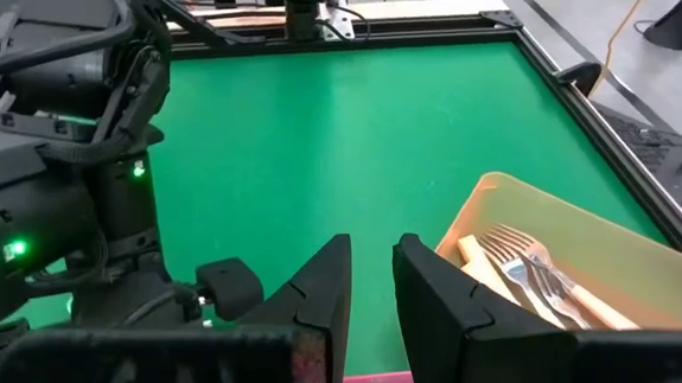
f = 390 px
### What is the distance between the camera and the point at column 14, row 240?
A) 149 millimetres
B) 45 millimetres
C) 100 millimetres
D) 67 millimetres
A

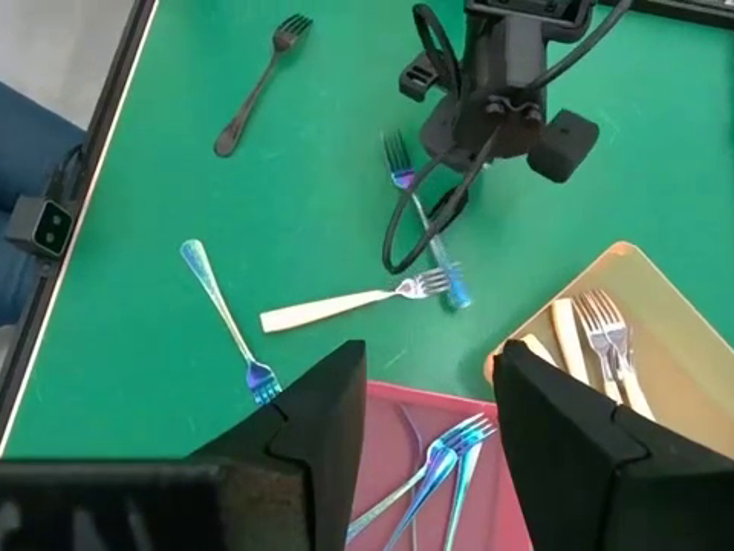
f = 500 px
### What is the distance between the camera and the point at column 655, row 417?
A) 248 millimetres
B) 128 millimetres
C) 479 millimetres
C

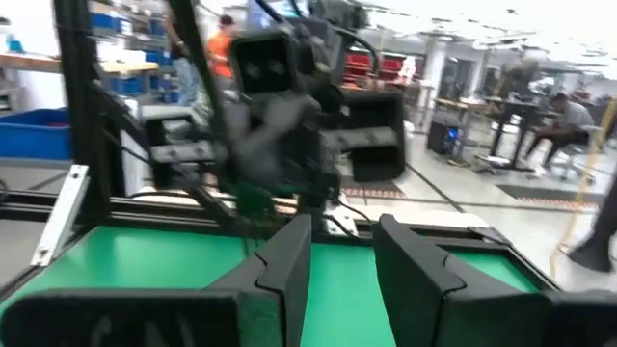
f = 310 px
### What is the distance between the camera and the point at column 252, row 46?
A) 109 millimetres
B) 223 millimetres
B

